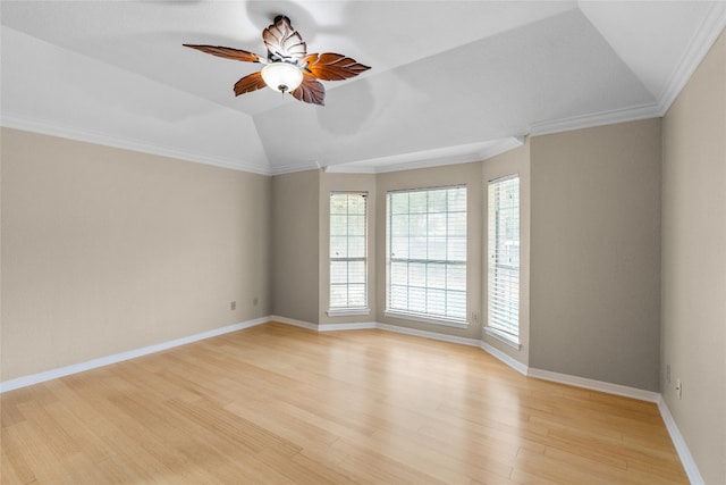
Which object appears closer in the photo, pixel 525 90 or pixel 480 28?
pixel 480 28

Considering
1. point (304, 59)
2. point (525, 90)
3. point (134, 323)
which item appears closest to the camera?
point (304, 59)

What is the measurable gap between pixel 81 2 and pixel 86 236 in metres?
2.32

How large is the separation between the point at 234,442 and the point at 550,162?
3536 mm

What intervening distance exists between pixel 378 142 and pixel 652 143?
8.63 feet

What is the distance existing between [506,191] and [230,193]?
377 cm

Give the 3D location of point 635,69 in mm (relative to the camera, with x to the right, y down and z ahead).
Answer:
(2020, -1276, 2436)

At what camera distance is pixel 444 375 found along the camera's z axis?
3328mm

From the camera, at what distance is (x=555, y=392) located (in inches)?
116

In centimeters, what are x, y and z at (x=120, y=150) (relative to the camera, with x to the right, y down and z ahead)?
(-277, -105, 376)

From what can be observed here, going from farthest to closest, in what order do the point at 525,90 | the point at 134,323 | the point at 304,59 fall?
the point at 134,323 → the point at 525,90 → the point at 304,59

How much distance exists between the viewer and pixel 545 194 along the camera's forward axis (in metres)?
3.18

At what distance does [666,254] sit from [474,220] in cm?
191

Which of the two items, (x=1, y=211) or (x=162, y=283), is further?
(x=162, y=283)

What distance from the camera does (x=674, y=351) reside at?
7.79 ft

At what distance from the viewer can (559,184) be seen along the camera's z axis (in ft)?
10.2

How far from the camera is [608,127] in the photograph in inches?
114

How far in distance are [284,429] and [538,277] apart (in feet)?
8.66

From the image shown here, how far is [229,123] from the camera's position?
416cm

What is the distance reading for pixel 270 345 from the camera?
4246mm

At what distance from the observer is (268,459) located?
81.7 inches

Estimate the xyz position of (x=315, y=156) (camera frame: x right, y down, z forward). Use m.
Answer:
(-0.68, -1.24, 4.72)
